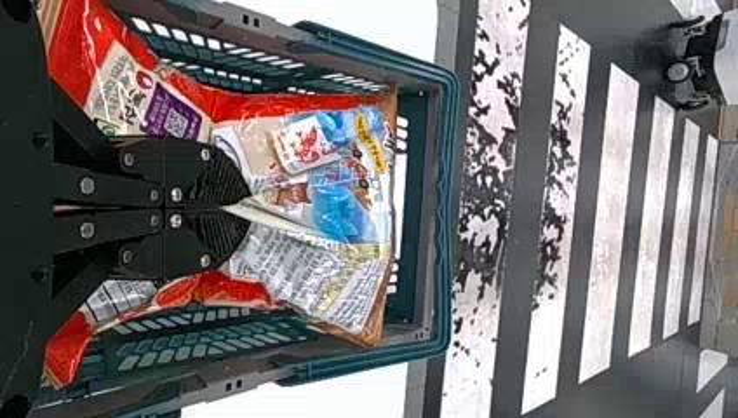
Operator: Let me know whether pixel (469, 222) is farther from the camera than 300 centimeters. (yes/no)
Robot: no
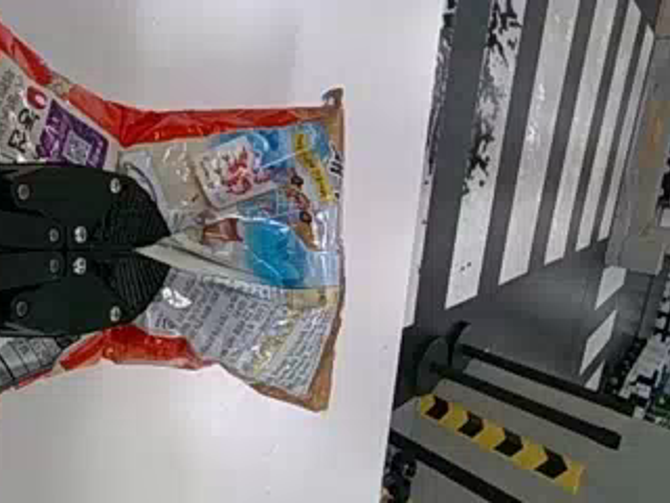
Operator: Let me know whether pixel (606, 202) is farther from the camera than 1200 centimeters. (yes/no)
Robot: no
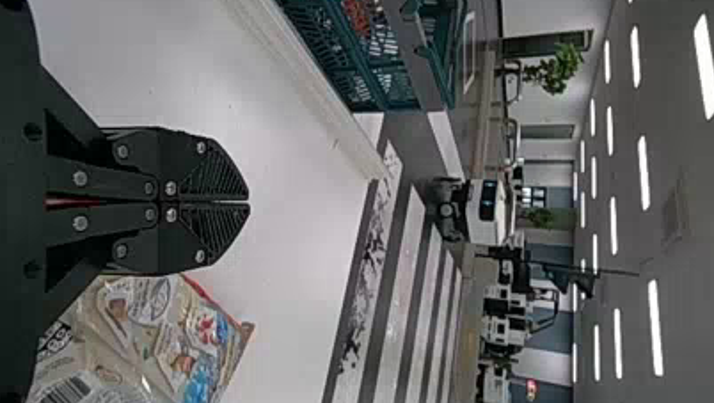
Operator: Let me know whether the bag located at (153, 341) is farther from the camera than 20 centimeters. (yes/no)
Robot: yes
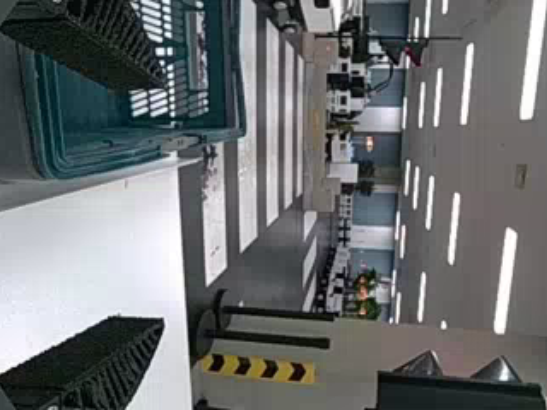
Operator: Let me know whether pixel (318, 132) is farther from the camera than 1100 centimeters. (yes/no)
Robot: no
